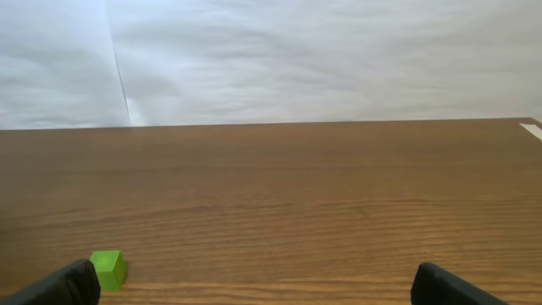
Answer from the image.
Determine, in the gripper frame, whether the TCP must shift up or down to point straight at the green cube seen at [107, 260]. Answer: The gripper should go down.
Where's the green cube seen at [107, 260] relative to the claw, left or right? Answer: I'm going with left.
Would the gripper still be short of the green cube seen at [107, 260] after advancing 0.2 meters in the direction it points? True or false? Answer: false
